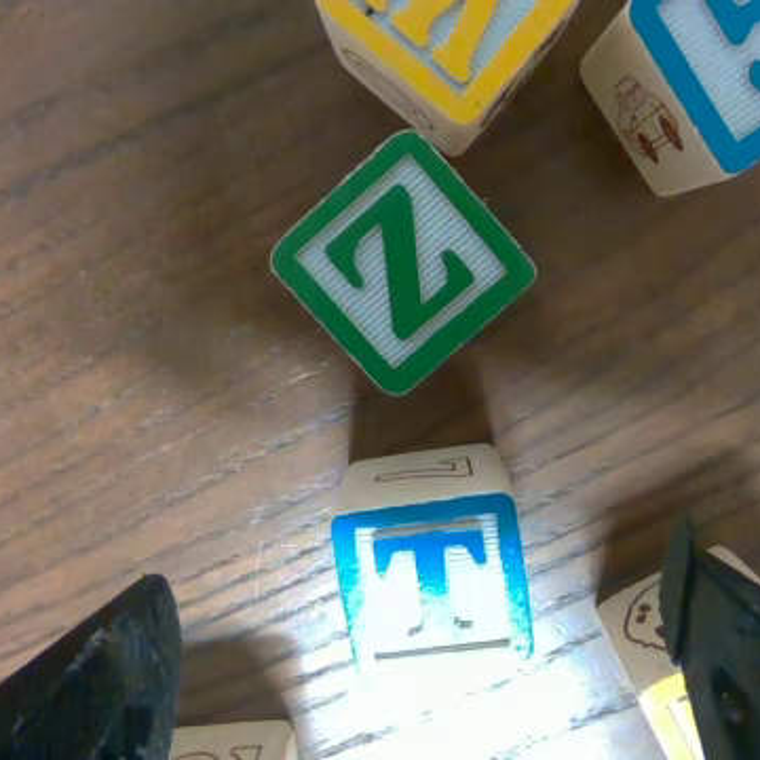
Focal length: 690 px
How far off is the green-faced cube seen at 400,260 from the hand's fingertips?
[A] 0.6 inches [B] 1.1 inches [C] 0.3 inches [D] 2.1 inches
[D] 2.1 inches
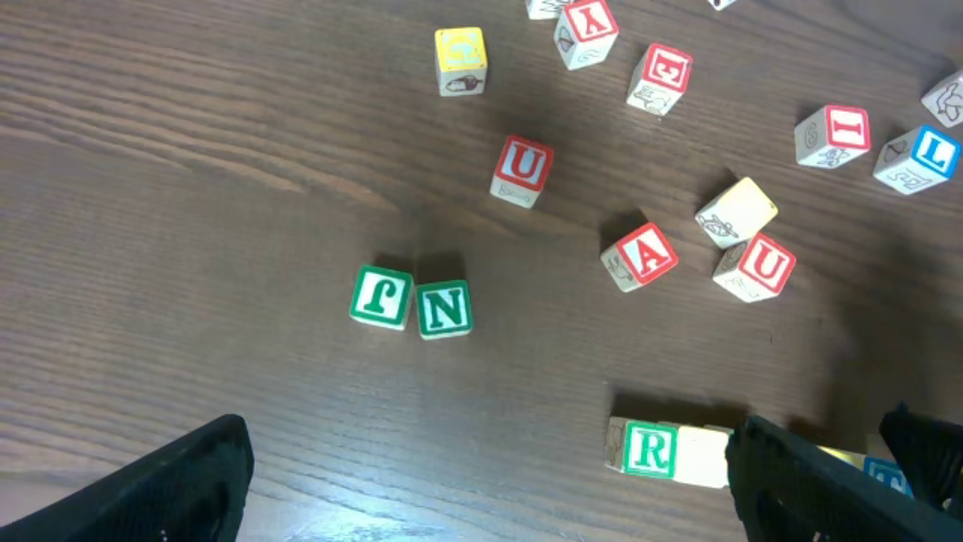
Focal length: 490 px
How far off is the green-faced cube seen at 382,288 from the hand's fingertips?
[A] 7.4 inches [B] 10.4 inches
[A] 7.4 inches
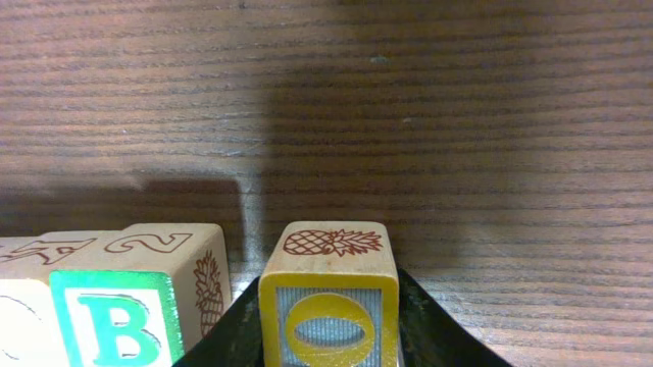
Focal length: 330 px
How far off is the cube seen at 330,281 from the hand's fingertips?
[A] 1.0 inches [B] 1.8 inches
[A] 1.0 inches
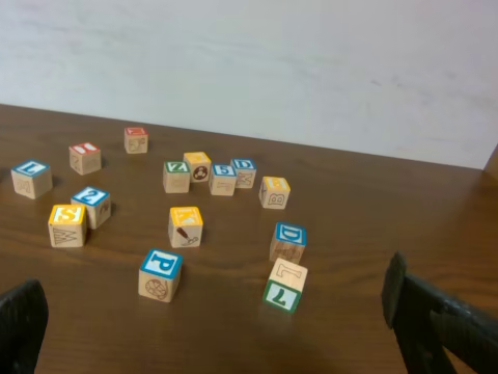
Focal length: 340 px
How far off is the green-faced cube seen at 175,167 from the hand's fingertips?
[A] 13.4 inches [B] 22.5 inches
[A] 13.4 inches
